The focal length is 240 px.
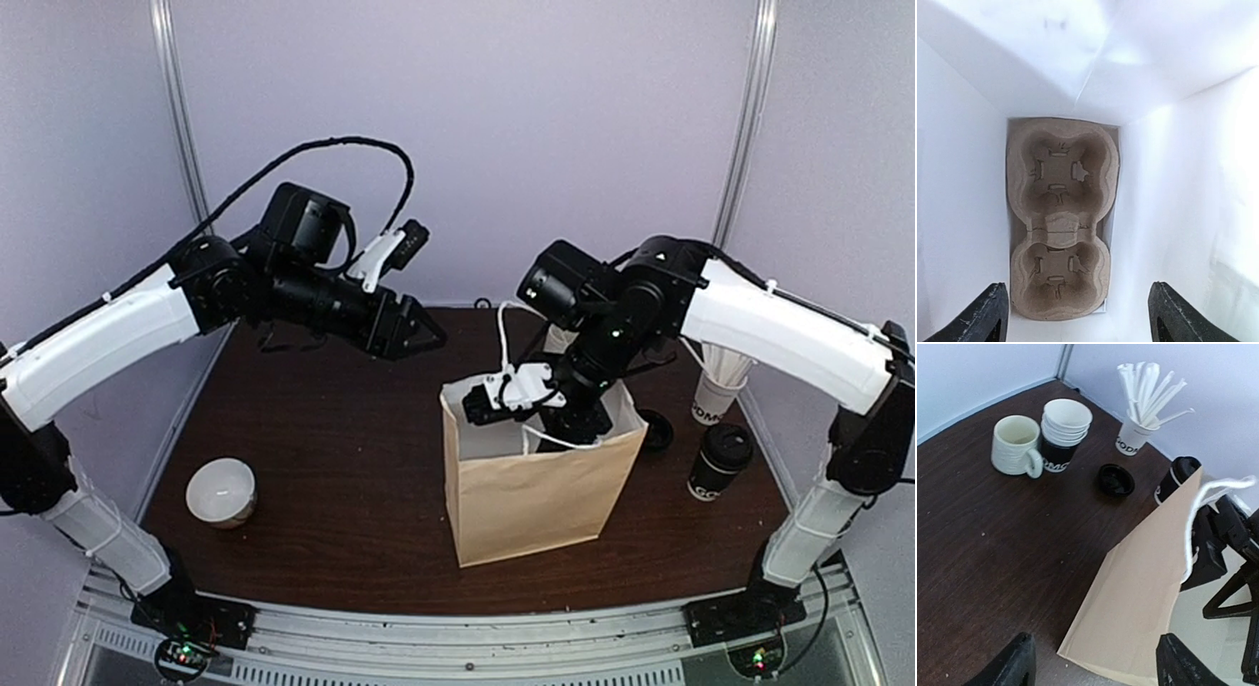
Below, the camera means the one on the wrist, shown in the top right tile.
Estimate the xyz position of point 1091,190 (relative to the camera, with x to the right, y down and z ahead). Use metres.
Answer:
(0.003, 0.020, 0.247)

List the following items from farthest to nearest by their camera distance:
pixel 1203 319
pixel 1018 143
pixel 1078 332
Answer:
pixel 1078 332, pixel 1018 143, pixel 1203 319

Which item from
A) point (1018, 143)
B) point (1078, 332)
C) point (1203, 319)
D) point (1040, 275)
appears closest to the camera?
point (1203, 319)

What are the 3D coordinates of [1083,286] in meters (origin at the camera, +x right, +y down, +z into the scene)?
(-0.004, 0.134, 0.258)

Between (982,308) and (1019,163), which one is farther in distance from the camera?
(1019,163)

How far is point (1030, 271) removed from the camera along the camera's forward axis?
24.2cm

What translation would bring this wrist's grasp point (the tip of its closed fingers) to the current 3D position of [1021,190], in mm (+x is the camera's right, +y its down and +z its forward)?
(-56, -37, 119)

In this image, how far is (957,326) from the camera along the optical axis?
0.188 ft

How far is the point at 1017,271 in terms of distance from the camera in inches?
8.67

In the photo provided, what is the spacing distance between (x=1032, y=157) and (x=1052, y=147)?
23mm

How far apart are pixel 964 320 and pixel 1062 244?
177 mm

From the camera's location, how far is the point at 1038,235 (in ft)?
0.746

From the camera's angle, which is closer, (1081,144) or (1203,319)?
(1203,319)

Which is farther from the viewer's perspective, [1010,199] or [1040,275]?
[1040,275]

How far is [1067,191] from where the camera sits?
0.249 metres

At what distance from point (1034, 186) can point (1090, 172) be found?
0.192 ft

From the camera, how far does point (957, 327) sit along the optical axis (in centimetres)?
5.6

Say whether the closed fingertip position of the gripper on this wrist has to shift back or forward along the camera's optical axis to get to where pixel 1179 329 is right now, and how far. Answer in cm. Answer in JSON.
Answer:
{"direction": "back", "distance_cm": 2.6}

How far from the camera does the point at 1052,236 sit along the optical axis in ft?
0.759

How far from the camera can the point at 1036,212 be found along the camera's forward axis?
22.7 cm

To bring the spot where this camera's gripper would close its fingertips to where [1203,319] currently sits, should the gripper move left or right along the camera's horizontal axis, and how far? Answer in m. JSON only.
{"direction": "right", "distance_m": 0.041}

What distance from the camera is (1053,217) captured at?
231 mm

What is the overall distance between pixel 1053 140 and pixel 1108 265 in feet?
0.466

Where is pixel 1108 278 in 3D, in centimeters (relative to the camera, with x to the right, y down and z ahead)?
(2.4, 11.7, 24.7)

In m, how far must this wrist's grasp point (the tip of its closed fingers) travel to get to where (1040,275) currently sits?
0.189

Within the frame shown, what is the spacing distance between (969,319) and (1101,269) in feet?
0.654
